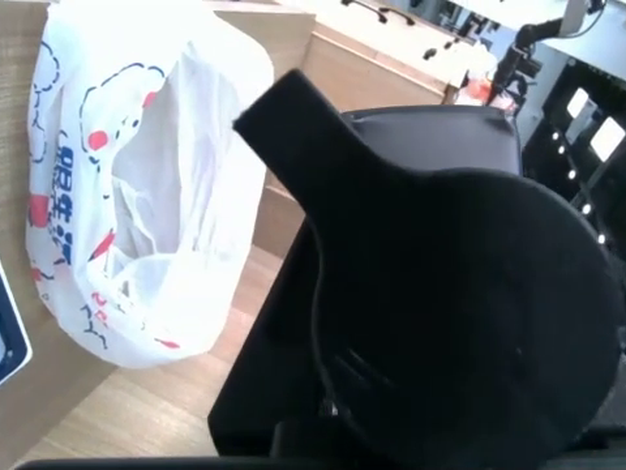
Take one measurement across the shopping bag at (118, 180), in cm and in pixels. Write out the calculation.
Actual size: about 21.4 cm
Edges: (29, 173), (262, 192)
Size in pixels = sqrt((262 - 29)^2 + (192 - 173)^2) = 234 px
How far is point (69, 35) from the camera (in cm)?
26.6
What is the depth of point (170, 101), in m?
0.42
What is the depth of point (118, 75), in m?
0.27
